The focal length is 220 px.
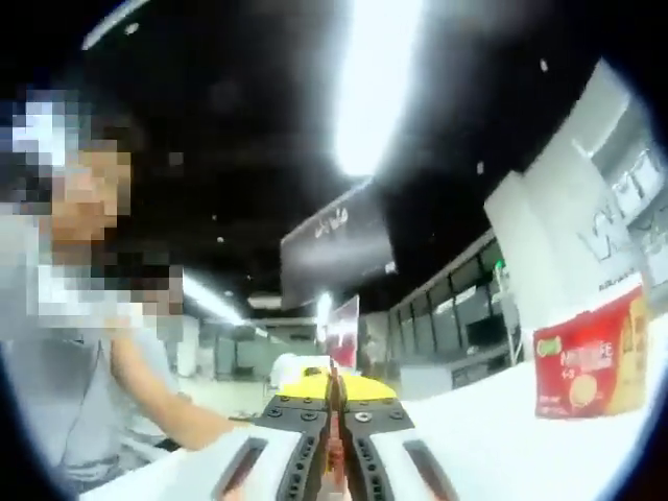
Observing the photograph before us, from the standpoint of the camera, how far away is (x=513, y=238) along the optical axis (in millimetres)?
1951

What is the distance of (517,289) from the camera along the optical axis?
1899 mm

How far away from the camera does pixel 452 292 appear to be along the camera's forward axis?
13.162 feet

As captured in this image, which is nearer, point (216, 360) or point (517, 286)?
point (517, 286)

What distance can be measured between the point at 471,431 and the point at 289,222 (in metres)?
2.716

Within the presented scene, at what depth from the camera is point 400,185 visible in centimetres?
224.0

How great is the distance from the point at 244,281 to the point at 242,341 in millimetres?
1663

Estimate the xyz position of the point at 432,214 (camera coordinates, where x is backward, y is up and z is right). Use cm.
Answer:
(-268.6, 75.0, 130.6)

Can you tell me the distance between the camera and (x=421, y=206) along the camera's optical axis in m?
2.545

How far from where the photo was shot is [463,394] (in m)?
0.548

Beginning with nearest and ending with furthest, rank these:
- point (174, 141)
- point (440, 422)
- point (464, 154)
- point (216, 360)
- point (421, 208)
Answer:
point (440, 422), point (174, 141), point (464, 154), point (421, 208), point (216, 360)

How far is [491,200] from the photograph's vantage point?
2.237 metres

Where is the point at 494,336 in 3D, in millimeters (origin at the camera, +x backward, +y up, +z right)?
(-2727, -1047, 2525)

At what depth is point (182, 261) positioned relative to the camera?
10.425ft

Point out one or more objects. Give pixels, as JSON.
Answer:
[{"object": "red Nescafe box", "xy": [590, 360]}]

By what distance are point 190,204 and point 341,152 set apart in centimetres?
185.2

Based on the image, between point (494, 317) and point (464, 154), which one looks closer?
point (464, 154)

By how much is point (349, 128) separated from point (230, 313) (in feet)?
15.813
